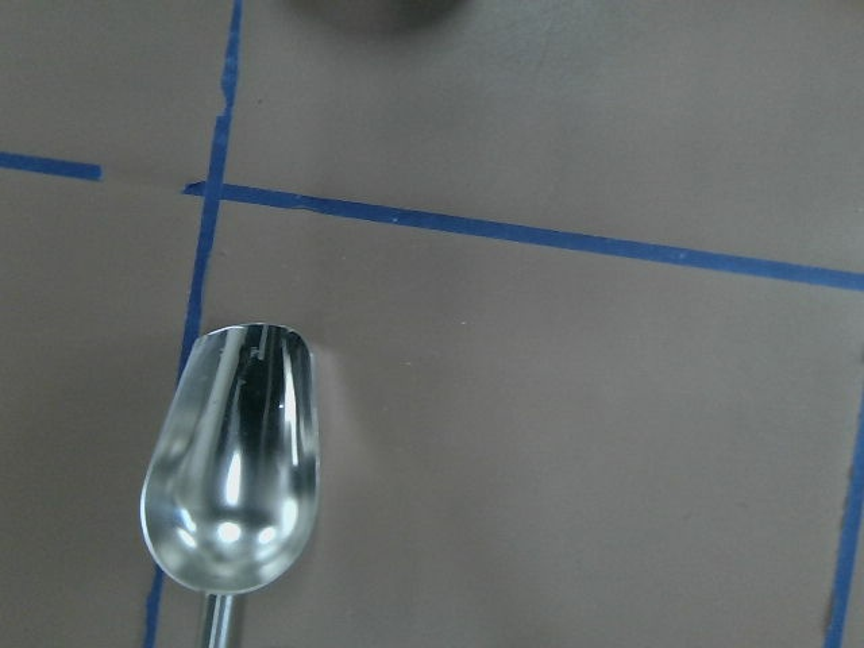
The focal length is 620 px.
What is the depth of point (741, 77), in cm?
36.3
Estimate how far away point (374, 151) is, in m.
0.376
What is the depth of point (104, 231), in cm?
38.9
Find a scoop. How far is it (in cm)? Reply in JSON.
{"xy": [230, 496], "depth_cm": 35.0}
